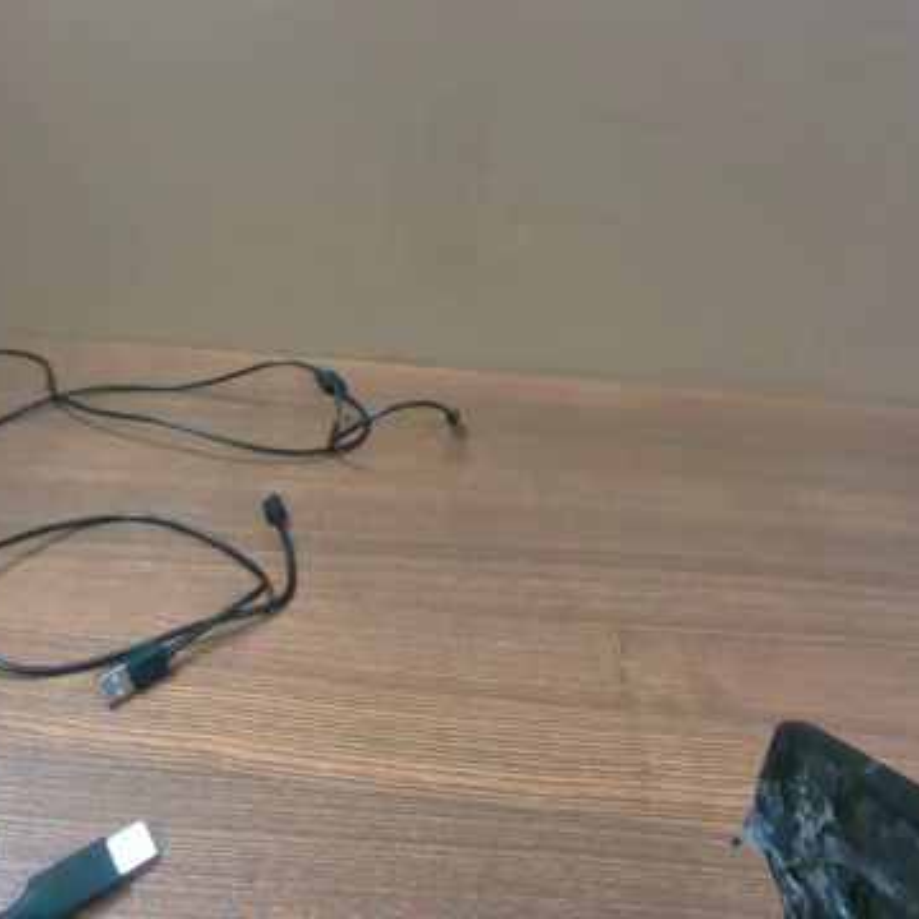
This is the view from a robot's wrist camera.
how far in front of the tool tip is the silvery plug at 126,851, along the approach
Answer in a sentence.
Depth-wise, along the approach, the silvery plug at 126,851 lies in front of the fingers by 11.2 cm.
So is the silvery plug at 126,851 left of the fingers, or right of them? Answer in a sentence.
Aligning the TCP with the silvery plug at 126,851 requires a shift to the left.
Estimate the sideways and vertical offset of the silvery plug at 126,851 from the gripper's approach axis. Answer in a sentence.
Aligning the claw with the silvery plug at 126,851 in the gripper's frame takes 8.0 cm to the left and 15.7 cm down.
